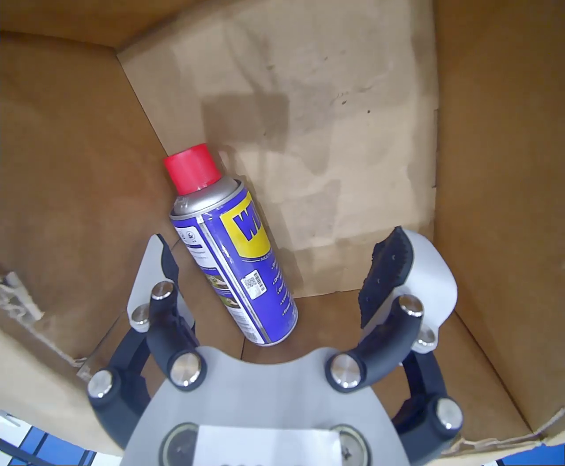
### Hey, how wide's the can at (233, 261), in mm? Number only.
59

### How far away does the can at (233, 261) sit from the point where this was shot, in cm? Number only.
16.0

